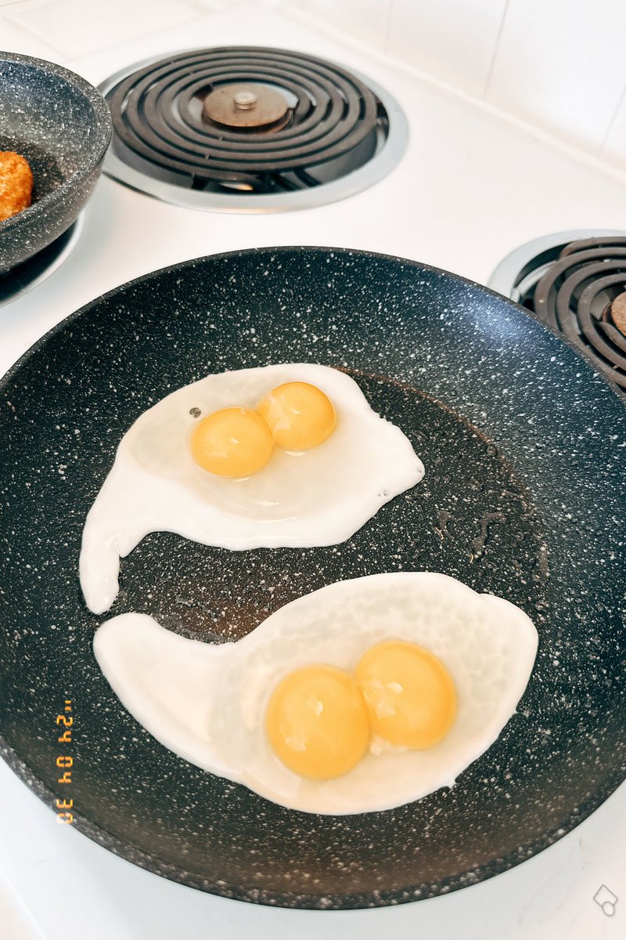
Taking depth into account, the stove burner ring at [221, 136] and the point at [111, 659] are 0.343 m apart.
Between the egg yolk at [318, 722] and the stove burner ring at [221, 136], the one that comes first in depth is the egg yolk.
The z-distance from the camera to the double yolk fried egg at [334, 692] is 0.358 m.
Taking depth into account, the egg yolk at [318, 722] and the double yolk fried egg at [334, 692] are 0.014 m apart.
Seen from the camera, the point at [170, 763] lies at a depth of 0.347 m.
The point at [447, 127] appears at a camera distance of 0.606 m.
A string stretched from the point at [64, 515] to the point at [170, 763] would measure 0.124 m.
The z-distance from the camera to the point at [64, 515] is 0.411 m.
